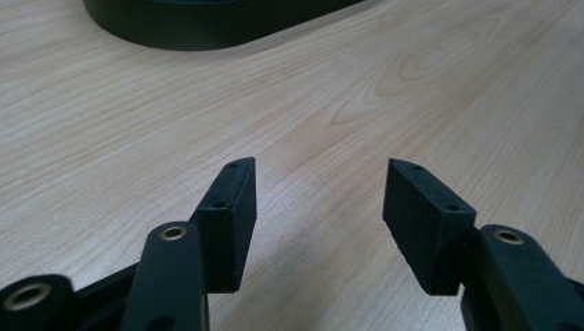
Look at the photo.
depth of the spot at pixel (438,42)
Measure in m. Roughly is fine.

roughly 0.25 m

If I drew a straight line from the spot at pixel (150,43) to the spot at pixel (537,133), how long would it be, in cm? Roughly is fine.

roughly 26 cm

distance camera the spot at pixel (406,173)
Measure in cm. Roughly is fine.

roughly 9 cm

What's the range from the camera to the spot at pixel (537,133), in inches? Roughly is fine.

roughly 8 in

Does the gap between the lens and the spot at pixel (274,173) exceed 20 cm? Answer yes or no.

no

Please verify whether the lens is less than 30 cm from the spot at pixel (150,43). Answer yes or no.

yes

